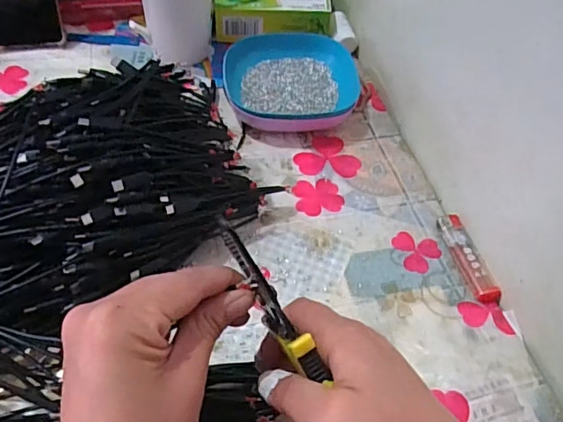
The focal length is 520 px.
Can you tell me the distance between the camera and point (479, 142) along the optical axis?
1.393 feet

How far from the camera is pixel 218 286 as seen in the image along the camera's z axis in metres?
0.26

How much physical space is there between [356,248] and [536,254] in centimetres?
14.1

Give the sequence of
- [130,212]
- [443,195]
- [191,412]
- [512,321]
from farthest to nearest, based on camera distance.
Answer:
[443,195] → [512,321] → [130,212] → [191,412]

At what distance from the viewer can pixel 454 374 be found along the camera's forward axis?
0.38m

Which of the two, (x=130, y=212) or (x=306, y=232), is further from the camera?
(x=306, y=232)

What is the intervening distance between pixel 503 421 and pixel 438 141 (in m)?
0.25

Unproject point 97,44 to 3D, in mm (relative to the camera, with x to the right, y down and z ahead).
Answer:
(-212, -192, 598)

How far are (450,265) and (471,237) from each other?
0.102ft

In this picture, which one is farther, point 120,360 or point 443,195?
point 443,195

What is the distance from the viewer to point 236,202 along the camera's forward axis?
1.411ft

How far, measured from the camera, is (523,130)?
372 mm

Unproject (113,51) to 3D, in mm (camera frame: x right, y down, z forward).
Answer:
(-193, -184, 596)

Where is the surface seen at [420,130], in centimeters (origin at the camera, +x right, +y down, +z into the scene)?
(13.8, -8.0, 51.6)

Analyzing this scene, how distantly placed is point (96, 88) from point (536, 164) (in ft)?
1.09

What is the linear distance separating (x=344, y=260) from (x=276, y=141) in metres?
0.15

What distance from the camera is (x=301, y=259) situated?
0.44 meters

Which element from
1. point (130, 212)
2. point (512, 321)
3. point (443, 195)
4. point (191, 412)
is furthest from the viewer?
point (443, 195)

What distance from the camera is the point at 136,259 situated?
38.5 cm

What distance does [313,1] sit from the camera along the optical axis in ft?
1.97

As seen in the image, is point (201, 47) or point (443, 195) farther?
point (201, 47)

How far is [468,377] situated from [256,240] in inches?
7.76

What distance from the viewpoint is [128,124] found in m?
0.39
